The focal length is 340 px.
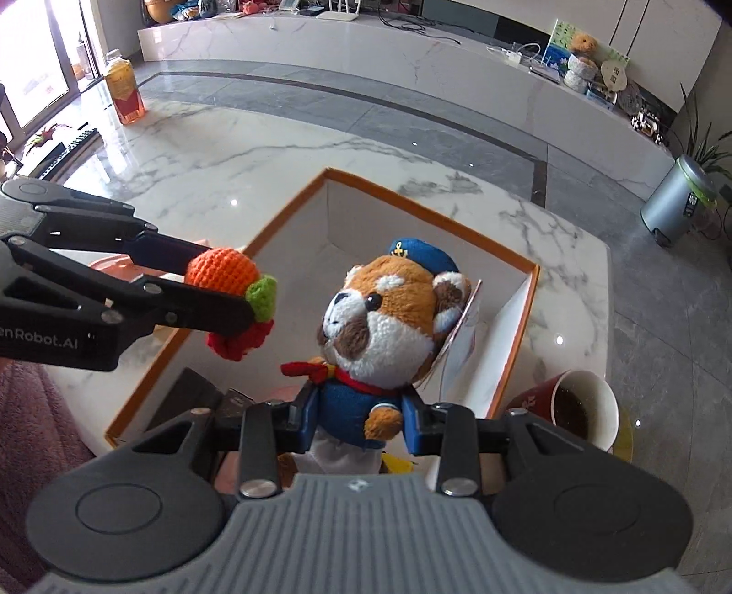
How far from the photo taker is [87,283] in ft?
0.254

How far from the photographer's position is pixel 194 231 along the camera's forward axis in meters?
0.392

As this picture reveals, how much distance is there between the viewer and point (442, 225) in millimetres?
275

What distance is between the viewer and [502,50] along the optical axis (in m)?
1.196

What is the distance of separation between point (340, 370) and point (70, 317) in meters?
0.089

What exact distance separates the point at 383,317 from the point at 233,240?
33.1 centimetres

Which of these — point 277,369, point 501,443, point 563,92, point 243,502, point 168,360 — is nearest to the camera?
point 243,502

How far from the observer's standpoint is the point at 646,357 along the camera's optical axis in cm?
82.1

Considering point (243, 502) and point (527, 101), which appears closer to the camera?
point (243, 502)

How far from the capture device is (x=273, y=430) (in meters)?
0.080

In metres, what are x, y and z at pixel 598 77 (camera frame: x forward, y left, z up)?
(1.010, -1.090, 1.060)

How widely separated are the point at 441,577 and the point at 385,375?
0.256 ft

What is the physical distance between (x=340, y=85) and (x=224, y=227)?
1410mm

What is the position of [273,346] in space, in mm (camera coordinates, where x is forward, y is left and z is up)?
(327, 86, -38)

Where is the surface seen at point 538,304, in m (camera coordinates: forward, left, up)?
(0.375, -0.214, 0.004)

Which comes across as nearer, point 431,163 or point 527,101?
point 431,163

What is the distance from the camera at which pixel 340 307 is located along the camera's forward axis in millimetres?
119

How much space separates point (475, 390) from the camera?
0.948ft

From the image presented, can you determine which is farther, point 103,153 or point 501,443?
point 103,153

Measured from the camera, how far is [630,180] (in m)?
1.208

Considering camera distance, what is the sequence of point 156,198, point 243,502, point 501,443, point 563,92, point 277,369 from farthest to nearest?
point 563,92
point 156,198
point 277,369
point 501,443
point 243,502

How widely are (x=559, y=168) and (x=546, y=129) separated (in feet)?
0.716

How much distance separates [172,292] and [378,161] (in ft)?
1.447
